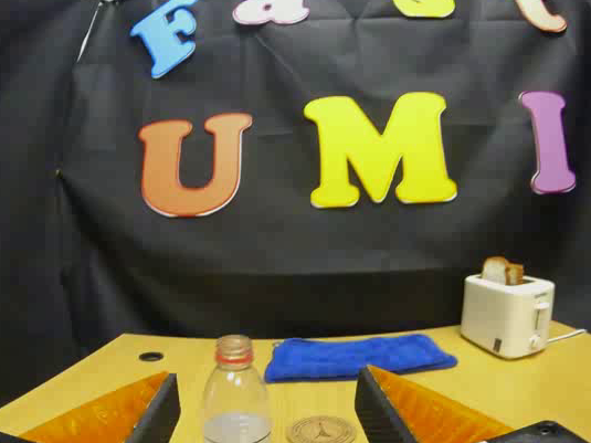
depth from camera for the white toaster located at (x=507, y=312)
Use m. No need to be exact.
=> About 0.53 m from the camera.
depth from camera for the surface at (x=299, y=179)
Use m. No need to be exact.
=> About 0.76 m from the camera.
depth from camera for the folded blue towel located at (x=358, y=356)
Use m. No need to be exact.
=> About 0.56 m from the camera.
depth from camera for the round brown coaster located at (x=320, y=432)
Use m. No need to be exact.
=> About 0.36 m from the camera.
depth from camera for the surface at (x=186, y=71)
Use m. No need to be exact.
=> About 0.81 m from the camera.
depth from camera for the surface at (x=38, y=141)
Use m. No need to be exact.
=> About 0.69 m from the camera.
